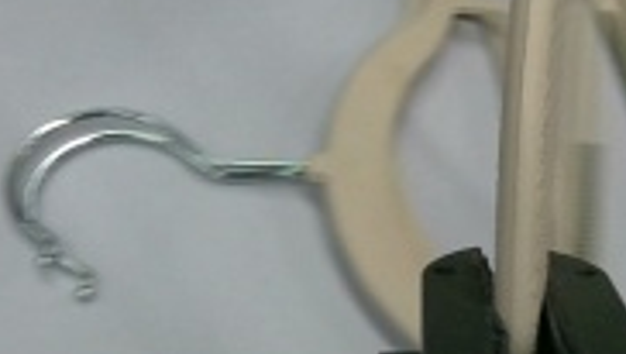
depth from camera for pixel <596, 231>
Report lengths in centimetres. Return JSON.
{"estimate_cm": 22.2}
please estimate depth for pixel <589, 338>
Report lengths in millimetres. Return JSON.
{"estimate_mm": 78}
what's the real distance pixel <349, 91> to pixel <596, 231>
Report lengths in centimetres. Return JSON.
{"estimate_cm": 9.0}
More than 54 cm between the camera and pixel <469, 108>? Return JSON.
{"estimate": false}
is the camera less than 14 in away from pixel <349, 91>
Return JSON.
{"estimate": true}
